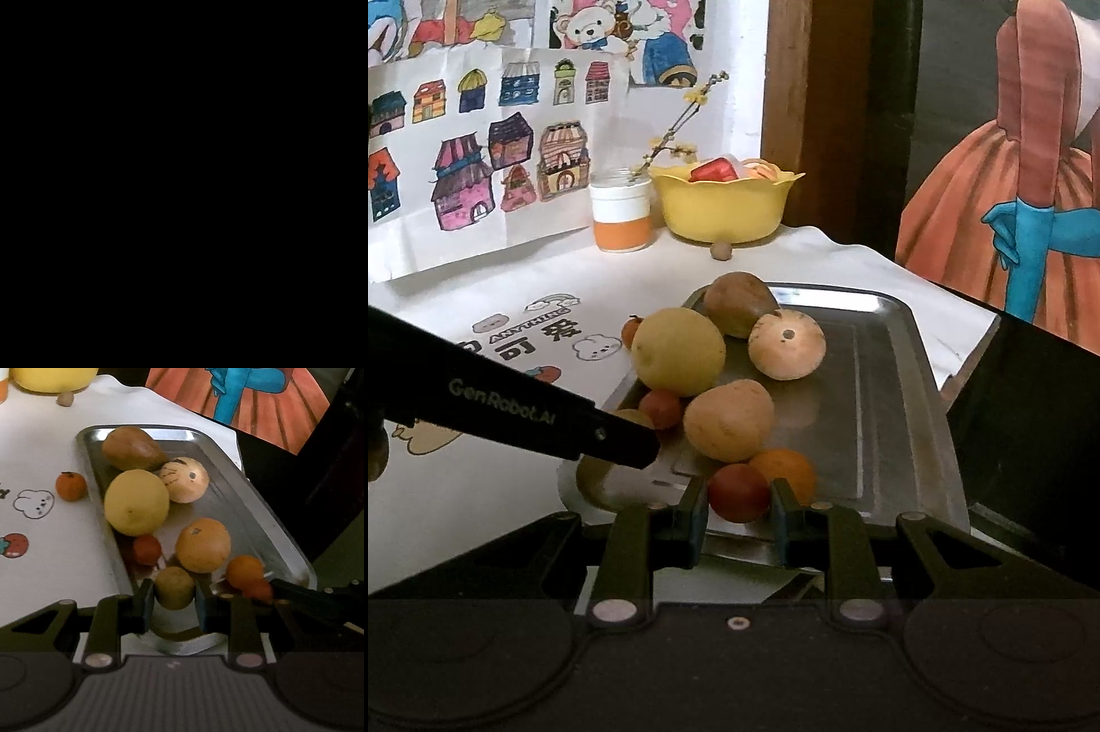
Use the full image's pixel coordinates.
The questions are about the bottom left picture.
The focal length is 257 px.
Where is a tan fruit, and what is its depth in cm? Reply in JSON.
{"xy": [184, 479], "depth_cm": 25.0}
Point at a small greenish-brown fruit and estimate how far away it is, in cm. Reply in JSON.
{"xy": [174, 586], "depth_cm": 14.0}
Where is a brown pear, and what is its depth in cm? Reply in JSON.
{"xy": [130, 448], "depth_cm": 25.9}
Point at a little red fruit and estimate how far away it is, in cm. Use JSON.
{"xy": [147, 549], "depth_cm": 19.9}
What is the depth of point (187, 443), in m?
0.38
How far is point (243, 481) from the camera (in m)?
0.32
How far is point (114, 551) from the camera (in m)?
0.19
